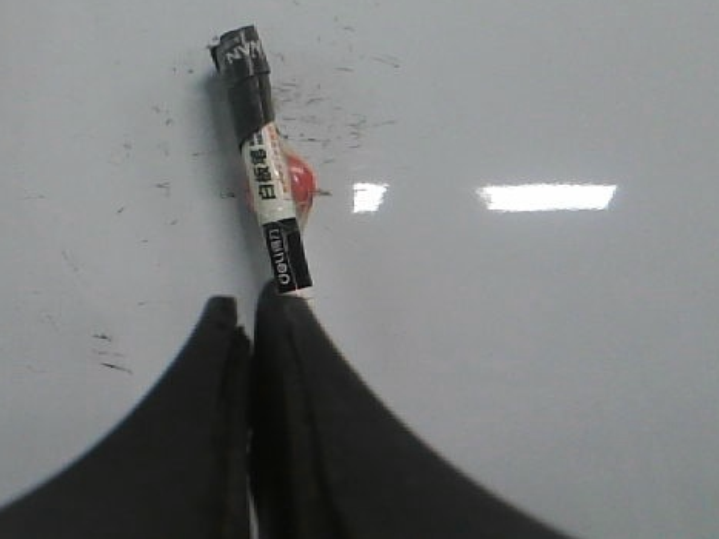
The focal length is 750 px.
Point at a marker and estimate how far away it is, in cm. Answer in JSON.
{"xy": [239, 57], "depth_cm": 29.9}
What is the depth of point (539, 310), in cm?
31.2
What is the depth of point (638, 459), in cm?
30.6
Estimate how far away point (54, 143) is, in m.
0.326
